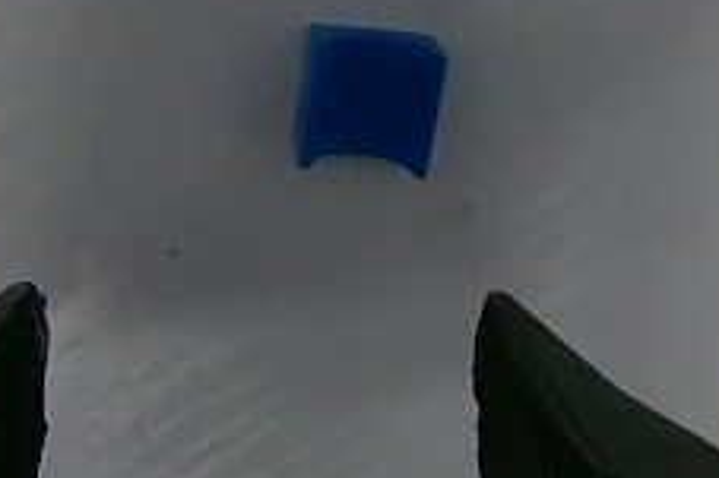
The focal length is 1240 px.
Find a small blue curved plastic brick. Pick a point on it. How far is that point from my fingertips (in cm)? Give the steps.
Where the fingertips would meet: pixel (256, 313), depth ≈ 14.9 cm
Small blue curved plastic brick: pixel (369, 102), depth ≈ 15.0 cm
Forward = object depth − fingertip depth = 15.0 − 14.9 = 0.1 cm
Right of the fingertips ≈ 1.3 cm
Down from the fingertips ≈ -2.5 cm
Total distance = √(forward² + right² + down²) = √(0.1² + 1.3² + (-2.5)²) = 2.8 cm
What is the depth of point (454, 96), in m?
0.156
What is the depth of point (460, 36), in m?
0.153
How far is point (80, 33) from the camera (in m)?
0.148
